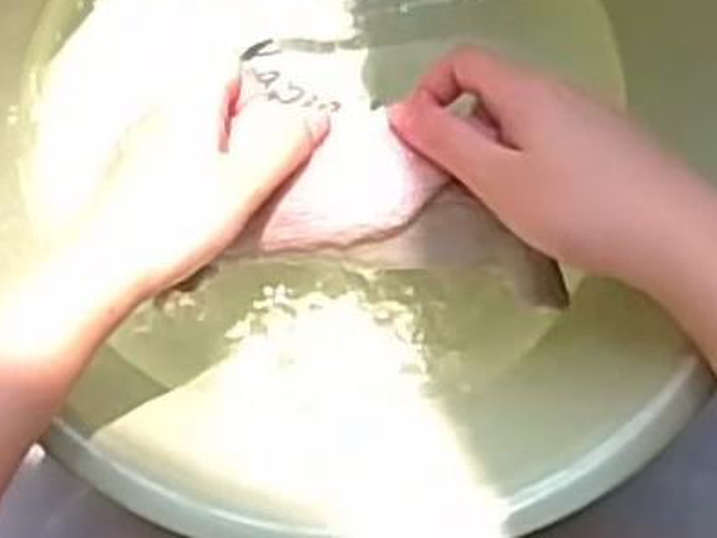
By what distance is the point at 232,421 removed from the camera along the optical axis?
19.26 inches

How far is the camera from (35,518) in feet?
1.771

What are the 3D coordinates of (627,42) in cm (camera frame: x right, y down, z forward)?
(10.4, -9.2, 50.5)

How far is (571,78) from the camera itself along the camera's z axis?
0.522 m

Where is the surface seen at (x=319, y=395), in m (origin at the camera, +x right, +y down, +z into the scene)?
(-0.019, 0.053, 0.522)

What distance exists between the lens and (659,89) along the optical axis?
49.1 centimetres

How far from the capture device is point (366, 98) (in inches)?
20.93

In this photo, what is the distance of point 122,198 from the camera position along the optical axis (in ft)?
1.313

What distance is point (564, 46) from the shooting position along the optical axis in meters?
0.520

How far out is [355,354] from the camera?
55.3cm

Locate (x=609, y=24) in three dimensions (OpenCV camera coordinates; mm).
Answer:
(98, -101, 509)

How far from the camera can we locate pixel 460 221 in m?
0.473
